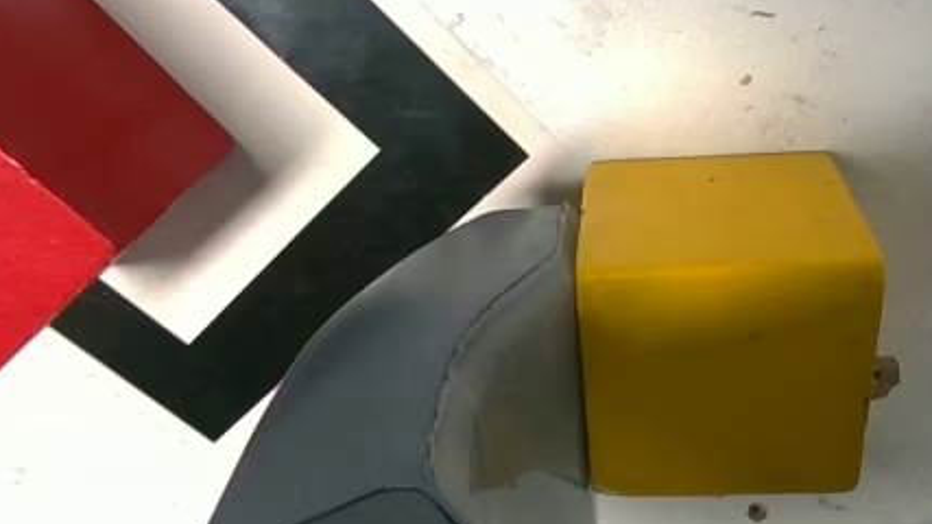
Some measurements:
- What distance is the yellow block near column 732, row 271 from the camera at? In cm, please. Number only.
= 10.5
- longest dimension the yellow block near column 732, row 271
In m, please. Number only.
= 0.053
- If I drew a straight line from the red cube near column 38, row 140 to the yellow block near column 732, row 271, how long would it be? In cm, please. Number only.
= 9.2
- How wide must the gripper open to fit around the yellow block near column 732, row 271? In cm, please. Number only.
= 3.7
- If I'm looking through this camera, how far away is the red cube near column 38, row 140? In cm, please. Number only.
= 11.2
